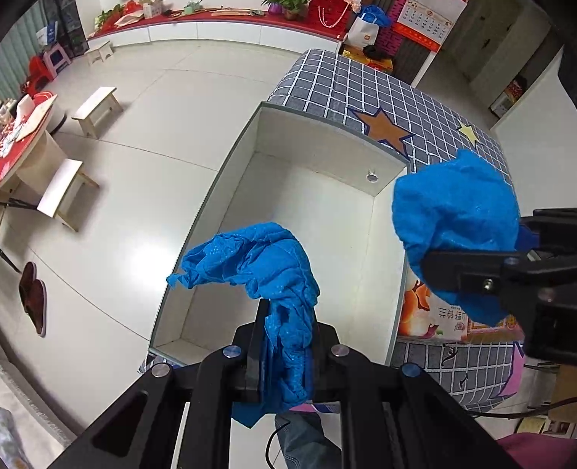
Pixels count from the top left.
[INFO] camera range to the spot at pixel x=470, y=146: 483 millimetres
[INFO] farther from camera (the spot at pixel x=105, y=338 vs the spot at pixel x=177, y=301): the spot at pixel x=105, y=338
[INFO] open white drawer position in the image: x=274, y=200
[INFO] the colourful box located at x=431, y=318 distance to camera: 224 millimetres
